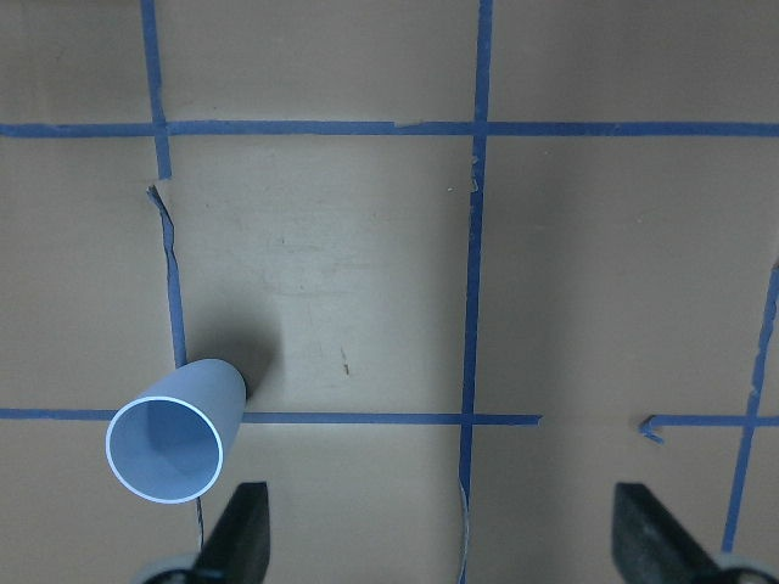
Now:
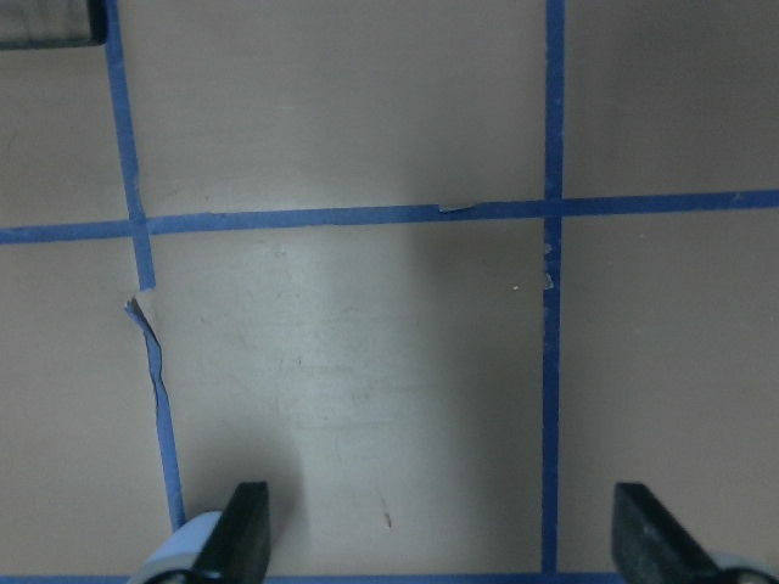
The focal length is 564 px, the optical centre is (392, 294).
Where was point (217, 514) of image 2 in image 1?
[212, 360]
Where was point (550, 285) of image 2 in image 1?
[476, 188]
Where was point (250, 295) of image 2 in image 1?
[245, 186]
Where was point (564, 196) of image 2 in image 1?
[488, 119]
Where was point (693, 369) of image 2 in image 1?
[579, 258]
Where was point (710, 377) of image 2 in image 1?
[592, 265]
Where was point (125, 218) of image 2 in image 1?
[150, 121]
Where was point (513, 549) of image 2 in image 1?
[441, 395]
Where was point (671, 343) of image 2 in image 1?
[564, 238]
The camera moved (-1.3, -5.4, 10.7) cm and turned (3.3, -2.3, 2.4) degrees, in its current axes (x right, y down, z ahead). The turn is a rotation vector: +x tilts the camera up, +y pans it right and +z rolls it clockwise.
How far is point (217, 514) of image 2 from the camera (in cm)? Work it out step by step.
Match in image 1: (212, 360)
Lens distortion: small
Without the rotation = (212, 360) rotated by (-3.3, 2.3, -2.4) degrees = (239, 399)
Shift in y = 399 - 514 = -115 px
Pixels from centre = 399 - 294 = 105 px
Depth = (focal length × move down - pixels from centre × move ahead) / shift = (564 × (-5.4) - 105 × 10.7) / (-115) = (-3045.6 - 1123.5) / (-115) = -4169.1 / (-115) = 36.3 cm
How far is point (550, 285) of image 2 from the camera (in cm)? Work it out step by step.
Match in image 1: (476, 188)
Lens distortion: small
Without the rotation = (476, 188) rotated by (-3.3, 2.3, -2.4) degrees = (495, 217)
Shift in y = 217 - 285 = -68 px
Pixels from centre = 217 - 294 = -77 px
Depth = (focal length × move down - pixels from centre × move ahead) / shift = (564 × (-5.4) - (-77) × 10.7) / (-68) = (-3045.6 - (-823.9)) / (-68) = -2221.7 / (-68) = 32.7 cm
